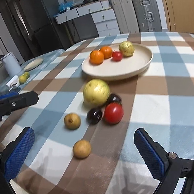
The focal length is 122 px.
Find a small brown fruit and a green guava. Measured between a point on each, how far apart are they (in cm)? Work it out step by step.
Small brown fruit: at (82, 148), depth ≈ 14.9 cm
Green guava: at (96, 92), depth ≈ 20.0 cm
Gap in the image plane ≈ 7.8 cm
Depth gap = 20.0 − 14.9 = 5.1 cm
Straight-line distance = √(gap in the image plane² + depth gap²) = √(7.8² + 5.1²) = 9.3 cm
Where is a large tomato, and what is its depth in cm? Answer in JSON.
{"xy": [114, 113], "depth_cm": 17.3}
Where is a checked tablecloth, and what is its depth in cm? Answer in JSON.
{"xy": [177, 97], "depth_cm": 17.4}
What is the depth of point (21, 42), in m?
2.512
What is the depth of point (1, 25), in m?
2.290
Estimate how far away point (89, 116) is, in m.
0.196
